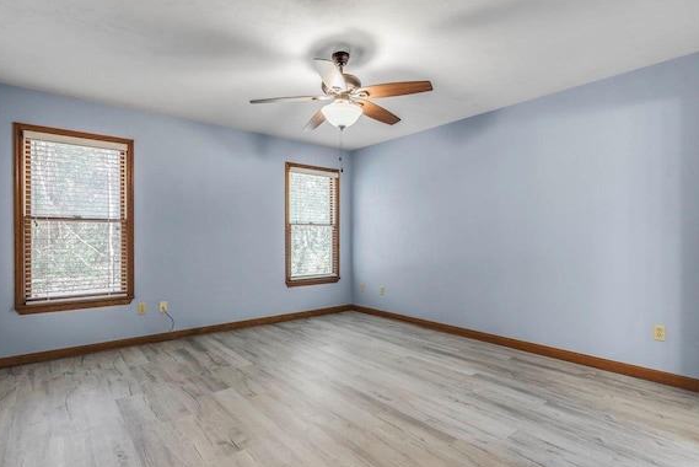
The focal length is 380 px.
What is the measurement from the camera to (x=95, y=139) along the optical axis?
3708 mm

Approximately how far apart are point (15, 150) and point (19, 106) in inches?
15.9

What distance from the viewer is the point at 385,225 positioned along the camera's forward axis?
5.42 meters

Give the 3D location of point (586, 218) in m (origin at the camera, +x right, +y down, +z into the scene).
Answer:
(2.12, -0.14, 3.45)

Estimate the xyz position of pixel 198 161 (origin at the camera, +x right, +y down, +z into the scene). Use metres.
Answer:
(-1.78, -0.84, 4.39)

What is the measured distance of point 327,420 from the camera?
7.78 feet

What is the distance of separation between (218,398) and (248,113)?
287 centimetres

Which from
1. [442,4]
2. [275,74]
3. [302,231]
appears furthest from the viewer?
[302,231]

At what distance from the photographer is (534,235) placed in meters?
3.82

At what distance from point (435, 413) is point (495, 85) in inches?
109

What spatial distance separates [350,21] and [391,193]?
3132 mm

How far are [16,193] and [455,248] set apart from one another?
4448mm

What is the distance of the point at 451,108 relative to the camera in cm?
405

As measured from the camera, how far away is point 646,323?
3.11 metres

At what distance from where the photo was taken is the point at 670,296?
3.00 m

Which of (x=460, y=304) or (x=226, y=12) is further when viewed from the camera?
(x=460, y=304)

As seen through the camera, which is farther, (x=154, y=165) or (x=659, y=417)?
(x=154, y=165)

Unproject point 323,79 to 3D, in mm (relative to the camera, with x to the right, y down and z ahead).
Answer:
(-181, -1068, 2610)

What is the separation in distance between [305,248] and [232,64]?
2.97 meters

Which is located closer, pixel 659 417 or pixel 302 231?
pixel 659 417

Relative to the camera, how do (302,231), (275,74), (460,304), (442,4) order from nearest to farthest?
(442,4) → (275,74) → (460,304) → (302,231)

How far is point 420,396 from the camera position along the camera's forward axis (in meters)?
2.73

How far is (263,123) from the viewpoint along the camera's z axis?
176 inches
